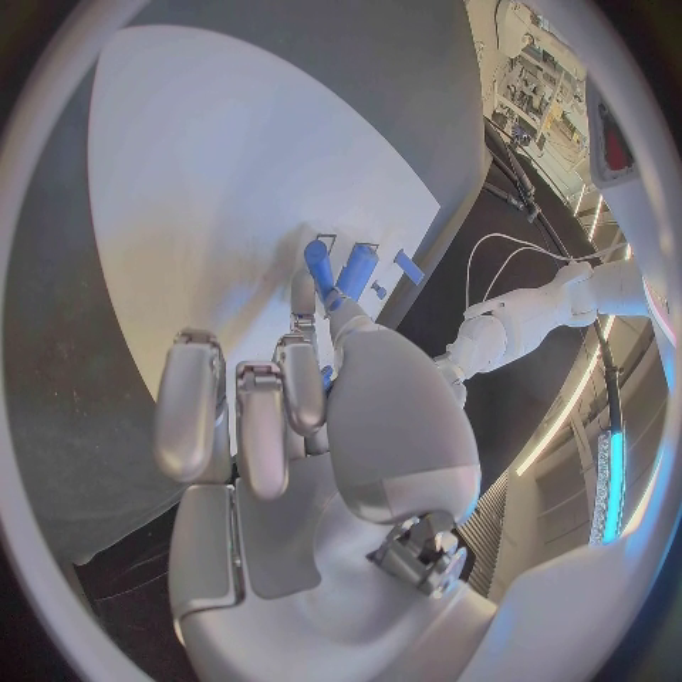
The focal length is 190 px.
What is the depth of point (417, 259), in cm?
37.5
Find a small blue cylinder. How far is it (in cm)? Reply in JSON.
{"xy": [355, 273], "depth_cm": 15.2}
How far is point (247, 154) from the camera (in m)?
0.066
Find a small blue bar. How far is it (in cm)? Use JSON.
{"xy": [404, 262], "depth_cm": 24.0}
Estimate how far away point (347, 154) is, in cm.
10.3
